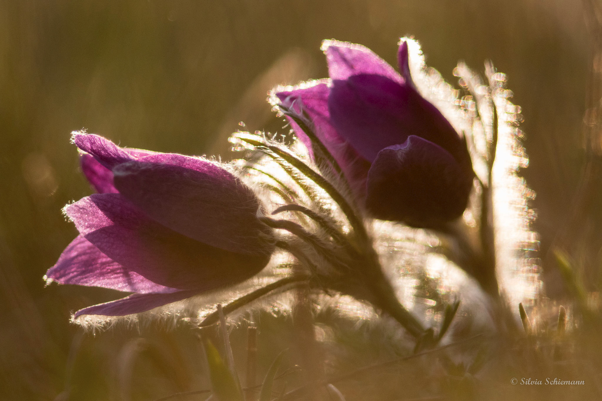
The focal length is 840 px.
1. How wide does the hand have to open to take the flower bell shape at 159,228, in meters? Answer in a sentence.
The width of the flower bell shape at 159,228 is 0.039 meters.
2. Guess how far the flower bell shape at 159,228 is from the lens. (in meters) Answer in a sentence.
The flower bell shape at 159,228 sits 0.158 meters from the camera.
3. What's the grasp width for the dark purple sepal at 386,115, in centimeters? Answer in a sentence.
The width of the dark purple sepal at 386,115 is 1.6 centimeters.
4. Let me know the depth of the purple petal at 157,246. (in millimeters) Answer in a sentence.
Relative to the camera, the purple petal at 157,246 sits at a depth of 159 millimeters.
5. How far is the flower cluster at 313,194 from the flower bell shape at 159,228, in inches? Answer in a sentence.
As the crow flies, the flower cluster at 313,194 to the flower bell shape at 159,228 is 1.3 inches.
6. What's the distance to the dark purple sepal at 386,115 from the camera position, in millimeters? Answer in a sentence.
In this image, the depth of the dark purple sepal at 386,115 is roughly 166 millimeters.
